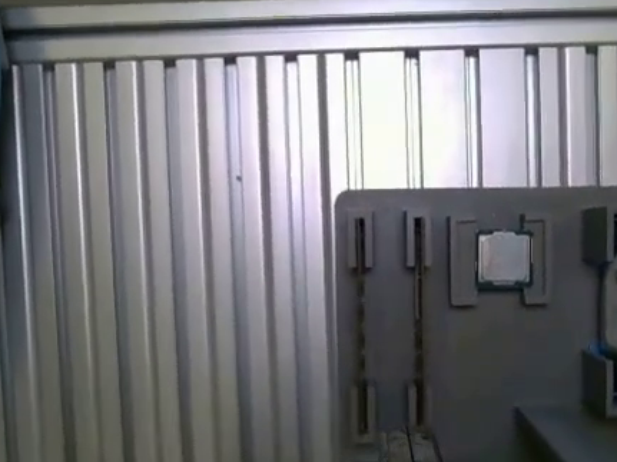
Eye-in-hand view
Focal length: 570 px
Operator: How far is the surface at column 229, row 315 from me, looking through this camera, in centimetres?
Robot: roughly 37.8 centimetres
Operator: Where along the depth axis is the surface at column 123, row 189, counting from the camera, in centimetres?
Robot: roughly 38.8 centimetres
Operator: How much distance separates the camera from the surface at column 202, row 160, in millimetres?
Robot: roughly 385 millimetres
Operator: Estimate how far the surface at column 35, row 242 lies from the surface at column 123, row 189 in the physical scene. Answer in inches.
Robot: roughly 2.7 inches
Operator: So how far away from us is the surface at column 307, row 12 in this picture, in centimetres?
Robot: roughly 37.7 centimetres
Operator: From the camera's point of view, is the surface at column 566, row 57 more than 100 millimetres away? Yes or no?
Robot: yes
